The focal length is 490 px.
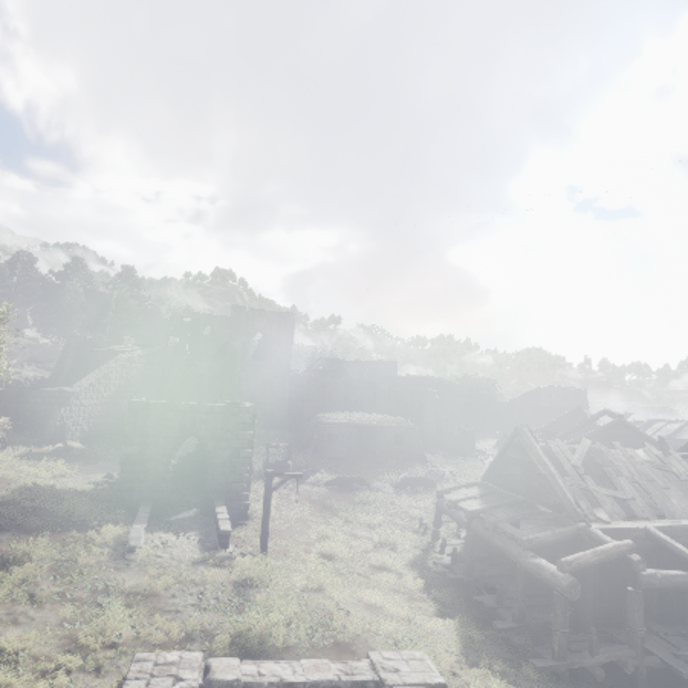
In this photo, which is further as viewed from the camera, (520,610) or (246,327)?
(246,327)

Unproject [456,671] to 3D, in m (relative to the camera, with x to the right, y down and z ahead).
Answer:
(3.05, 8.93, 13.57)

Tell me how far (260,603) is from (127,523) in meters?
8.57

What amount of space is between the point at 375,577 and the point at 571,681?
780 centimetres

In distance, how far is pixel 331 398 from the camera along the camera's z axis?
47117mm

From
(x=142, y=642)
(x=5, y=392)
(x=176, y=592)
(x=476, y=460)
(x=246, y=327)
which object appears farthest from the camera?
(x=476, y=460)

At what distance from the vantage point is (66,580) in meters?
15.3

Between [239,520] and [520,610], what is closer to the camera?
[520,610]

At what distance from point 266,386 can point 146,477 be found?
74.7ft

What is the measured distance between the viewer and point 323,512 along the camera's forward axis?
28.5m

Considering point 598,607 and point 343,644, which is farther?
point 598,607

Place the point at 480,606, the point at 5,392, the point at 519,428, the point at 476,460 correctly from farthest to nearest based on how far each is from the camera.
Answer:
the point at 476,460 > the point at 5,392 > the point at 519,428 > the point at 480,606

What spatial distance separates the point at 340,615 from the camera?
1526cm

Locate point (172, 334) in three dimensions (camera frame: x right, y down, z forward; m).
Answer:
(-24.82, -1.31, 70.72)

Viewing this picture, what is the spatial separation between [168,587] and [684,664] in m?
15.3

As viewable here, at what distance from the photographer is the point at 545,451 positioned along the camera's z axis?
21.3 m

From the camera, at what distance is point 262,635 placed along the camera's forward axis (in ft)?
45.7

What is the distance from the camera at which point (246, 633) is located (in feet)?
45.8

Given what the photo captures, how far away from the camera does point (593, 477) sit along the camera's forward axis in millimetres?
20100

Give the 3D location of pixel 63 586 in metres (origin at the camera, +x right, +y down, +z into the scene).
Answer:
(-8.48, 7.34, 15.10)

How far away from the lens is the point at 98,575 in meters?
15.8

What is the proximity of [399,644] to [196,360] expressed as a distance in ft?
112

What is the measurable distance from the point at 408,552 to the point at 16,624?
1607 cm
